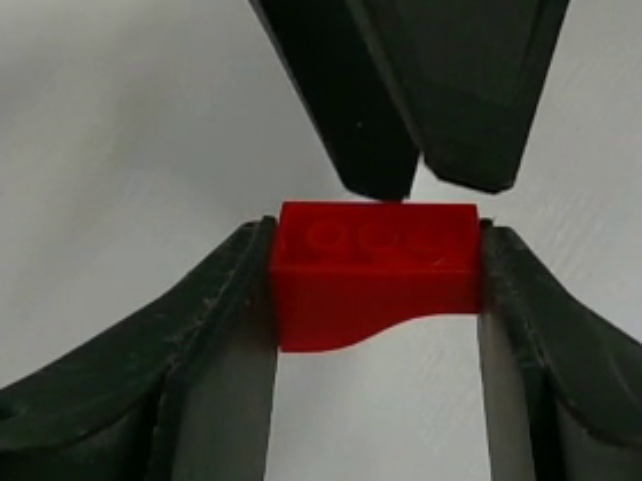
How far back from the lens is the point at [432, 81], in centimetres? 11.6 centimetres
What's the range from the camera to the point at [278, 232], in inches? 5.5 inches
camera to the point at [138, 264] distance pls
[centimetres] 34.4 centimetres
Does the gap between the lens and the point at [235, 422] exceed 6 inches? no
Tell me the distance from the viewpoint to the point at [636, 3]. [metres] 0.374 metres
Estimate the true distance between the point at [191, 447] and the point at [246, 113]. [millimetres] 273 millimetres
